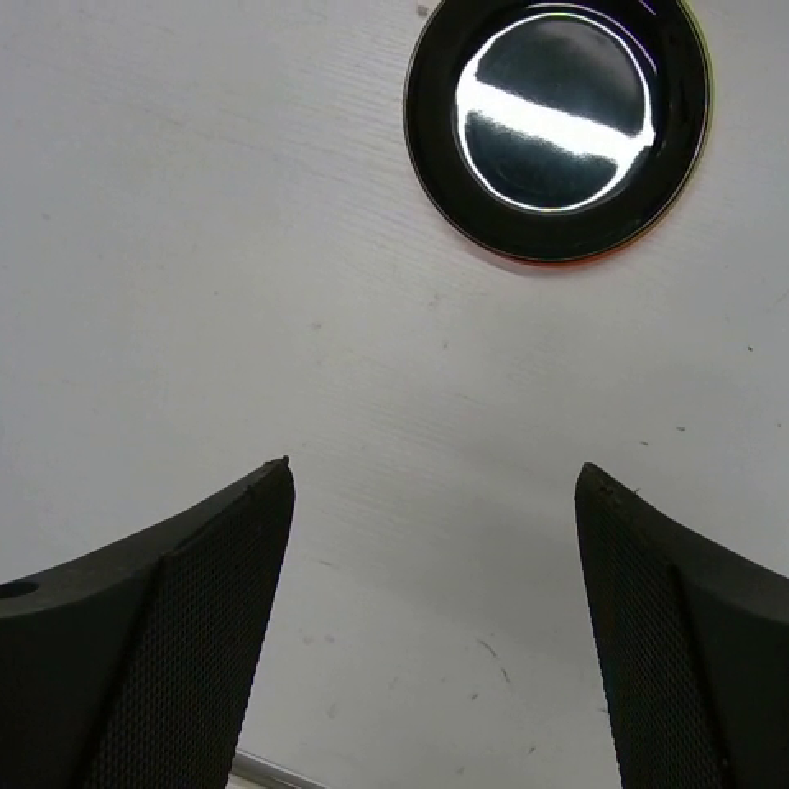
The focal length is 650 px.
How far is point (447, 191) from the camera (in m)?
0.335
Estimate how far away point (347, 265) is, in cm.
37.1
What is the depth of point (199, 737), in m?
0.097
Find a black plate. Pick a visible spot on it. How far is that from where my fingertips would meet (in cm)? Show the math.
Where the fingertips would meet: pixel (431, 476), depth ≈ 14.9 cm
Black plate: pixel (554, 115), depth ≈ 33.4 cm
Ahead = object depth - fingertip depth = 33.4 - 14.9 = 18.5 cm
Right of the fingertips ≈ 5.6 cm
Down from the fingertips ≈ -16.7 cm
Distance = √(ahead² + right² + down²) = √(18.5² + 5.6² + (-16.7)²) = 25.5 cm
